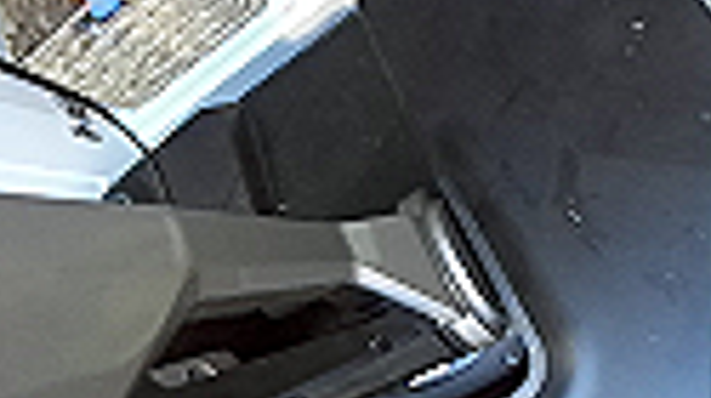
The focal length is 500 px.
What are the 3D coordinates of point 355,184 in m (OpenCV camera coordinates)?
(0.001, -0.014, 0.500)

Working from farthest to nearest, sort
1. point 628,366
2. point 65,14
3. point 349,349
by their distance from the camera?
point 65,14 → point 628,366 → point 349,349

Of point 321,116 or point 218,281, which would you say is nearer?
point 218,281

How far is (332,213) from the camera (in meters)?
0.503

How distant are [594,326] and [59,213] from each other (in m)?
0.346

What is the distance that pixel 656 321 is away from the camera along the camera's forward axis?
0.333 m

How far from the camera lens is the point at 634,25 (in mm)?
382

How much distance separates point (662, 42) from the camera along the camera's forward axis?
1.212 ft

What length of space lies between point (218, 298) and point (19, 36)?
0.792 metres

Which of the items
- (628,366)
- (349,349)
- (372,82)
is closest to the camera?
(349,349)

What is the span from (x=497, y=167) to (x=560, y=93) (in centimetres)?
7.6

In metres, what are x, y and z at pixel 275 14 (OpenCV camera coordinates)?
(-0.121, -0.282, 0.788)

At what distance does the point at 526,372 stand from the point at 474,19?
303mm

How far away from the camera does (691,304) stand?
32.7 cm

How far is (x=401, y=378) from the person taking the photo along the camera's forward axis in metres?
0.370

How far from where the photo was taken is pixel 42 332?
106 mm

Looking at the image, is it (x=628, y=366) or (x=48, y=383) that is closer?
(x=48, y=383)

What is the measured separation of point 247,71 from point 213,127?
0.924ft

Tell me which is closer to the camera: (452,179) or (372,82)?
(452,179)

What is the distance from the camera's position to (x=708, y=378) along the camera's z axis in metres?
0.313

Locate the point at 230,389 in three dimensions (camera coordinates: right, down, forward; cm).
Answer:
(-4.0, 6.1, 15.7)

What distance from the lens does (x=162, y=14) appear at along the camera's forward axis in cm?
70.8

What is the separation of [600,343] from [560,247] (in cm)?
7.6
